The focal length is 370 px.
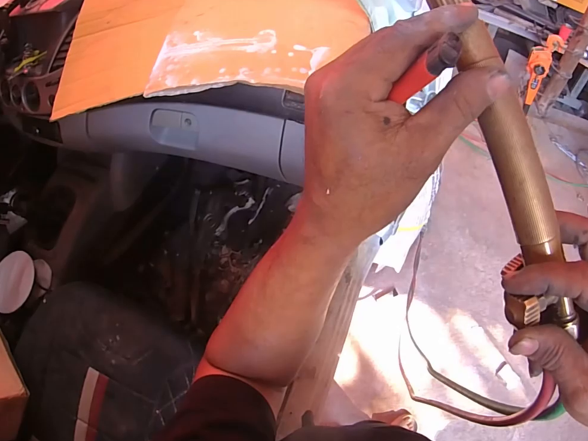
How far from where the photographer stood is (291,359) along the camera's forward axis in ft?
1.016

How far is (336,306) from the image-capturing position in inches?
37.98

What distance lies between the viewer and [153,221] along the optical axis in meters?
0.946

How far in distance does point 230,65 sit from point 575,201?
2.559m

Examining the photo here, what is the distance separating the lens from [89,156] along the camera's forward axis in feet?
2.809

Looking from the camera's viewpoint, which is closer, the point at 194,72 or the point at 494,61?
the point at 494,61

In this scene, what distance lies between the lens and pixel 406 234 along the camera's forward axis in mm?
1337

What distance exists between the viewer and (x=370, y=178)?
175mm

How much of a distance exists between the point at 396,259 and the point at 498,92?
4.600 ft

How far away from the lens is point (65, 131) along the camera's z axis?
63.5cm

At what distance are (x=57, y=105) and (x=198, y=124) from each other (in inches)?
9.76

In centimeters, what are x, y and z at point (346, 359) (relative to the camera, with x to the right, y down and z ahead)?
(21.0, 58.1, 144.0)

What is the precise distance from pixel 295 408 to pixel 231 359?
61.2cm

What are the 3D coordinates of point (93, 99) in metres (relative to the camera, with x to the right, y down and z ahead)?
(-0.299, -0.175, 0.459)

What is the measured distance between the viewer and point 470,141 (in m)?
2.182

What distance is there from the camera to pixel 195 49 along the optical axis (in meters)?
0.443

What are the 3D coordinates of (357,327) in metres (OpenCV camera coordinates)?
(0.266, 0.461, 1.506)

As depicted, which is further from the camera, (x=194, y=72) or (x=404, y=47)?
(x=194, y=72)

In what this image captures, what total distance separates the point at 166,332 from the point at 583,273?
0.714 metres

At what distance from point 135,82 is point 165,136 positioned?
0.184 meters
